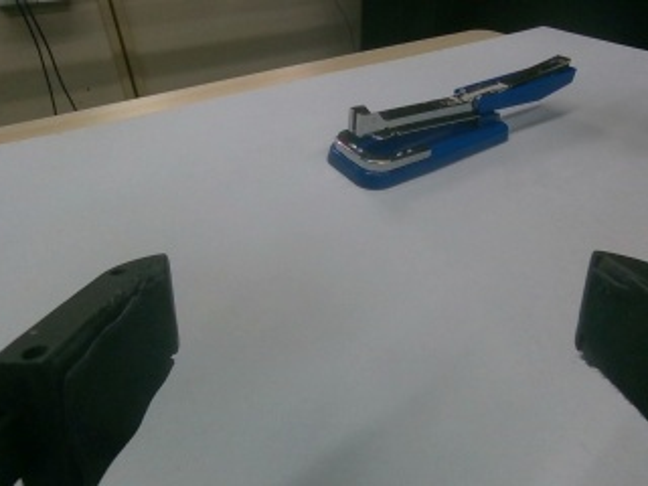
How far is the spot at (x=521, y=217) from where the picture was taken? (Unit: centimeters) Tell me briefly.
The camera is separated from the spot at (x=521, y=217) by 24.8 cm.
How far is the spot at (x=406, y=371) from where the picture was taken? (Unit: centimeters) Tell me briefly.
The camera is separated from the spot at (x=406, y=371) by 17.1 cm.
How far is the spot at (x=476, y=371) from where the picture was taken? (Unit: centimeters) Tell me briefly.
The camera is separated from the spot at (x=476, y=371) by 17.1 cm.
